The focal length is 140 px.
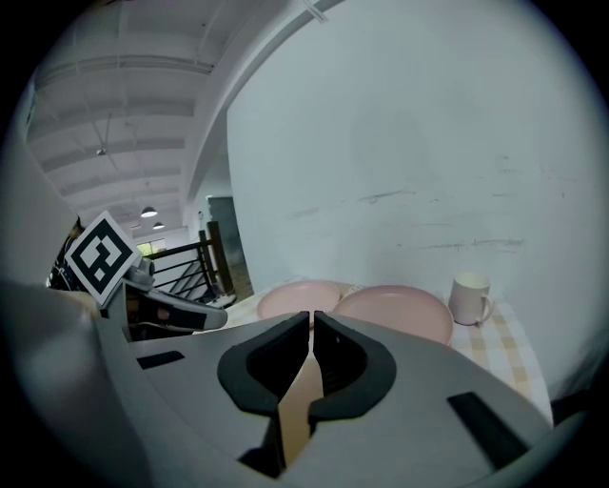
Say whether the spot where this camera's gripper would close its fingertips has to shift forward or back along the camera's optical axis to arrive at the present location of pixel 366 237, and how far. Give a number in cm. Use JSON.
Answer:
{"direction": "forward", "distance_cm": 32.6}

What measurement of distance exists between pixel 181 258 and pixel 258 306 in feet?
11.676

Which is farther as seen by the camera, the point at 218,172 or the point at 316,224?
the point at 218,172

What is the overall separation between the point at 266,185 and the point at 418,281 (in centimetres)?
76.3

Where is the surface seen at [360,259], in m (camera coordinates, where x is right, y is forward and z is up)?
(0.164, 0.462, -0.058)

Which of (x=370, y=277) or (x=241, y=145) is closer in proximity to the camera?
(x=370, y=277)

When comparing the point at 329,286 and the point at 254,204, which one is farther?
the point at 254,204

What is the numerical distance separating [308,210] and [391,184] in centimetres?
31.4

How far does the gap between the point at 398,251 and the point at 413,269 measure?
0.068 metres

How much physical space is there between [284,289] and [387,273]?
1.173 ft

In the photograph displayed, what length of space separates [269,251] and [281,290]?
0.352 metres

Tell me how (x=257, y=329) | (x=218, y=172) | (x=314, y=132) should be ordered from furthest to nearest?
(x=218, y=172)
(x=314, y=132)
(x=257, y=329)

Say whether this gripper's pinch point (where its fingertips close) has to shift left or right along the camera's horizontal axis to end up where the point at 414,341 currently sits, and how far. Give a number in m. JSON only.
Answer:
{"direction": "right", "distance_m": 0.063}

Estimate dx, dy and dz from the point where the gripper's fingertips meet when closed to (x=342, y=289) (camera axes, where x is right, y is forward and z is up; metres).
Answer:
(0.116, 0.373, -0.110)

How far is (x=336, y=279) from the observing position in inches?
21.22

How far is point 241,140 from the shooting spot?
80.6 centimetres

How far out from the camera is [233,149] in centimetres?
89.8

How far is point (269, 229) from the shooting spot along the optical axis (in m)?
0.762

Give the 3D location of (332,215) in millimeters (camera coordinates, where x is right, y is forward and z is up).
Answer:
(77, 498, 93)

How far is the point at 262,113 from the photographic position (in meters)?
0.620

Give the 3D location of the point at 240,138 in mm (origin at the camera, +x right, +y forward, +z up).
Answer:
(-488, 812, 717)

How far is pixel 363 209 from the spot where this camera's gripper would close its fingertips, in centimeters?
38.9

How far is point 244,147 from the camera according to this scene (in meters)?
0.794

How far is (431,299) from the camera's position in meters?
0.248

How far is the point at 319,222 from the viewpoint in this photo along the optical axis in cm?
54.0

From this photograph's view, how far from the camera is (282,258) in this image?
742mm

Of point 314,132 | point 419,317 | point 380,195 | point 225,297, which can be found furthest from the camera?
point 225,297
